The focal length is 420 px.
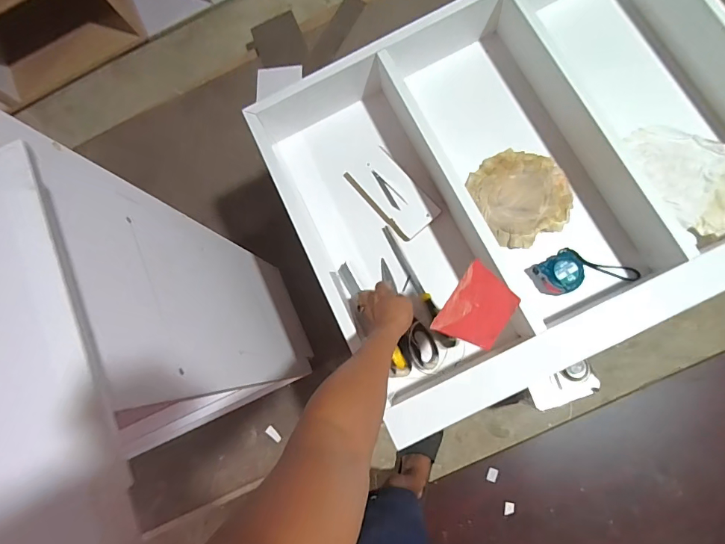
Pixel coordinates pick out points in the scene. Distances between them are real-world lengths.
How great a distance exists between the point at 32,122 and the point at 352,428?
6.455ft

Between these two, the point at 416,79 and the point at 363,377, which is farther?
the point at 416,79

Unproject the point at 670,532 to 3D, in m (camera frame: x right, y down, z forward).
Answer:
(0.824, 0.694, 1.100)

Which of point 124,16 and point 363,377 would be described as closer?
point 363,377

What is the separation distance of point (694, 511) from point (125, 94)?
230.7cm

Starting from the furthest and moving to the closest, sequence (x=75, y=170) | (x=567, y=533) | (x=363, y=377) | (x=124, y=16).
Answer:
(x=124, y=16), (x=567, y=533), (x=75, y=170), (x=363, y=377)

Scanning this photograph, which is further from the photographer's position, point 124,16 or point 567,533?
point 124,16

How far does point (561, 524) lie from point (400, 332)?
92.7 centimetres

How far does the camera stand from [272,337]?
0.91m

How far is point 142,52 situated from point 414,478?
69.17 inches

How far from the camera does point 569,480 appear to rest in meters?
1.15

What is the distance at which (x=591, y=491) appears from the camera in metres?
1.14

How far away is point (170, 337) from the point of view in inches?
22.30

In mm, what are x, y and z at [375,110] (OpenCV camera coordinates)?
(28, -334, 871)

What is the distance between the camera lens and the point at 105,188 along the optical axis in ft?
1.86

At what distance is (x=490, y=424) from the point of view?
1.25 m

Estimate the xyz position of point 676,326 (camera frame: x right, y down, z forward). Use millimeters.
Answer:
(885, 154, 1161)

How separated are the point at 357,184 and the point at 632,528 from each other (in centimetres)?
116.9

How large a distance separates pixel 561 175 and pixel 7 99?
6.167ft

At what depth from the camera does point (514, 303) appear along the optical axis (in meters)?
0.57

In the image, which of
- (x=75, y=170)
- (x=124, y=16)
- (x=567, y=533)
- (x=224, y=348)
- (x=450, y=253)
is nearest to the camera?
(x=75, y=170)

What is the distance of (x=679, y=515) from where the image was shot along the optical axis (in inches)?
43.65

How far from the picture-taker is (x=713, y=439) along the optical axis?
115.3 centimetres
